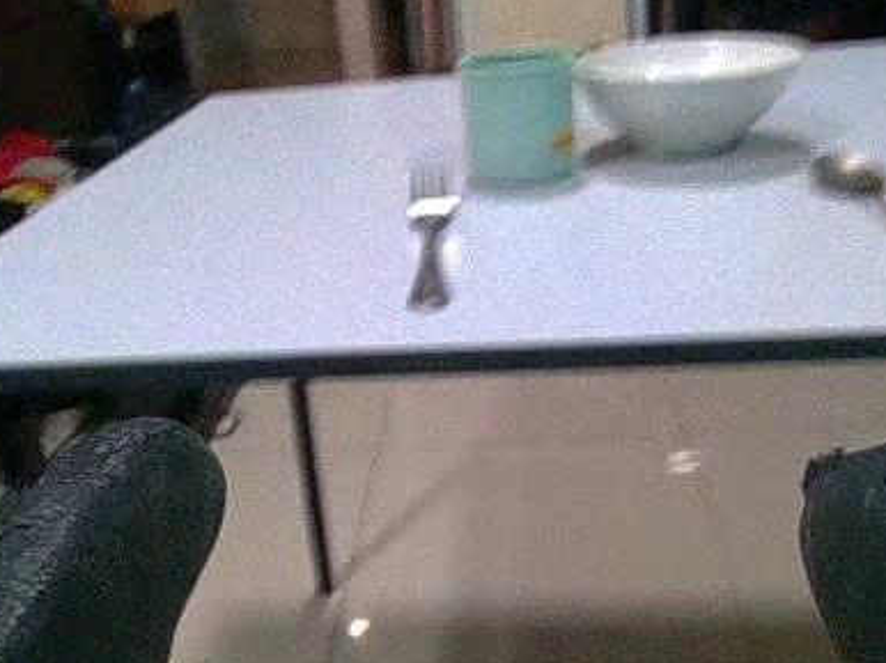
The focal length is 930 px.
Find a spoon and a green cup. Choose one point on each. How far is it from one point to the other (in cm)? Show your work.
Spoon: at (845, 173), depth ≈ 53.5 cm
Green cup: at (513, 88), depth ≈ 57.0 cm
Difference in the image plane ≈ 19.9 cm
Depth difference = 57.0 - 53.5 = 3.5 cm
Distance = √(difference in the image plane² + depth difference²) = √(19.9² + 3.5²) = 20.2 cm
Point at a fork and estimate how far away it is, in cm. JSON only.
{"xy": [432, 203], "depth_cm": 55.8}
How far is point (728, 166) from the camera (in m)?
0.599
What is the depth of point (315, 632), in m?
1.123
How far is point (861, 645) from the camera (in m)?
0.086
